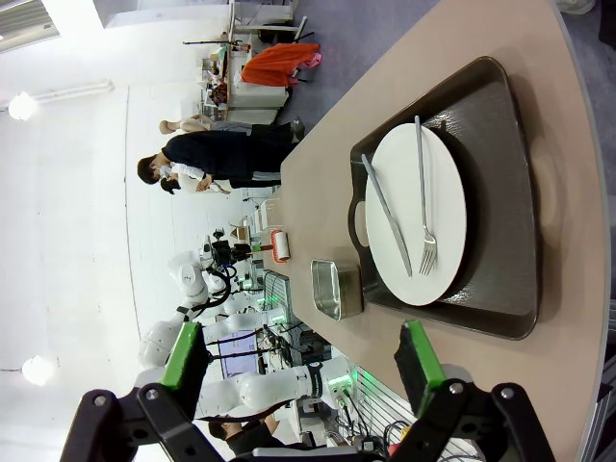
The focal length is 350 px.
Operator: Is the tray at x=505, y=193 nearer than 0.2 metres to the camera or not?
Robot: no
Operator: Does pixel x=505, y=14 appear closer to the camera than pixel x=383, y=437 in this picture?
Robot: yes
Operator: Say how far pixel x=50, y=159 is from the tray at x=505, y=193. (Unit: m) No need to be exact.
Robot: 4.6 metres
Operator: Work out how far pixel x=121, y=57 is from the camera's viewpoint. (Unit: m) No need to be exact.
Robot: 3.3 metres
Operator: the depth at pixel x=66, y=318, in m? No need to be exact.
Robot: 3.4 metres
Operator: Estimate the distance between the camera and pixel x=50, y=159. (Unit: m) No need to be exact.
Robot: 3.4 metres
